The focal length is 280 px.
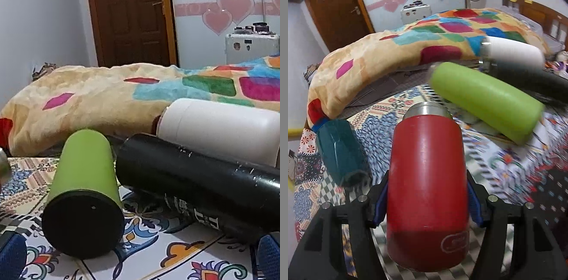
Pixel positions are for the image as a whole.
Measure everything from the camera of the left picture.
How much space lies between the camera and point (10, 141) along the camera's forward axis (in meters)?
0.743

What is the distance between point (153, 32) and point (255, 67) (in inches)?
79.02

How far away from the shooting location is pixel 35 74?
191.6 centimetres

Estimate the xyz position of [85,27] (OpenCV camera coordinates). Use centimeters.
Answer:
(-58.6, -123.3, 279.9)

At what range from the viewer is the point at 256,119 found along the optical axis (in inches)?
9.43

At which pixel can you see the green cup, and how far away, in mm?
[84,197], 191 mm

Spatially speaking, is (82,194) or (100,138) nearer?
(82,194)

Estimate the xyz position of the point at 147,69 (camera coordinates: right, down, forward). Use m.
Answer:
(0.031, -0.284, 1.092)

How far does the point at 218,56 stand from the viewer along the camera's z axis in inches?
79.78

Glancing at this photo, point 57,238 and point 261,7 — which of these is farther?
point 261,7

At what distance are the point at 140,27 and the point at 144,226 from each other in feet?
8.897

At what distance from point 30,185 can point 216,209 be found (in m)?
0.257

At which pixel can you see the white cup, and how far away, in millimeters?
(225,130), 250 millimeters

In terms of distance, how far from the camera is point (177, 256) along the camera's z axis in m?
0.204

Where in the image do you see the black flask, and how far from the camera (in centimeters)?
(221,193), 19.3 centimeters

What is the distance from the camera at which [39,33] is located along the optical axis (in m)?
2.055

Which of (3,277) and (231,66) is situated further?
(231,66)

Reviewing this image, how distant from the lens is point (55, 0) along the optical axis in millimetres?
2255

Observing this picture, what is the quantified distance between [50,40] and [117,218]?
2336mm

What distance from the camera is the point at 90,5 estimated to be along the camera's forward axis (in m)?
2.675
